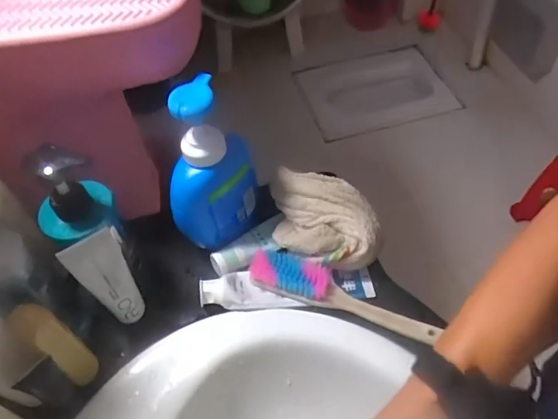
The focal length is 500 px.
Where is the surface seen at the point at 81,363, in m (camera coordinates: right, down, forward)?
(-0.194, 0.151, 0.500)

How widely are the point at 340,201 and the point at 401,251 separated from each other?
183.0 cm

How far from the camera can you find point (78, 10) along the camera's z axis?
0.431 m

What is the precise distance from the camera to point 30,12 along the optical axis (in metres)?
0.421

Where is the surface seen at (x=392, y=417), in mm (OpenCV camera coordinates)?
(79, 144, 349)

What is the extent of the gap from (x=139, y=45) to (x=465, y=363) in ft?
1.237

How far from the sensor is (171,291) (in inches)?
24.45

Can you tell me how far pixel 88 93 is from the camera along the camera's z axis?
1.677 ft

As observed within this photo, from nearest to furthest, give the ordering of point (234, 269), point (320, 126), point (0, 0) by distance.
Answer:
point (0, 0) < point (234, 269) < point (320, 126)

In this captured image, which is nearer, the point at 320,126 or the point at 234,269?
the point at 234,269

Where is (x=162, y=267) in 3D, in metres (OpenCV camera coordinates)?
(-0.146, 0.072, 0.632)

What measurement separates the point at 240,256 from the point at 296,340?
11.9cm

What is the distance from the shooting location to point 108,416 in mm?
501

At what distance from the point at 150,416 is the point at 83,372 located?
8.0 centimetres

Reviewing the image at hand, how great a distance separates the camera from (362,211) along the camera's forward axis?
1.869ft

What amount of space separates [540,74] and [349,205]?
4.960 ft

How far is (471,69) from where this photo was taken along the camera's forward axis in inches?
79.60

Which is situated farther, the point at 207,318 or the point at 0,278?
the point at 207,318

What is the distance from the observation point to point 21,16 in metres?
0.418

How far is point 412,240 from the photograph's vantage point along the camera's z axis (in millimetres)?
2307

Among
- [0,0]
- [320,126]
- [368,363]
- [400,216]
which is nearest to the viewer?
[0,0]

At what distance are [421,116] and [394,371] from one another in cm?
154.6

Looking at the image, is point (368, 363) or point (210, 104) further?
point (368, 363)
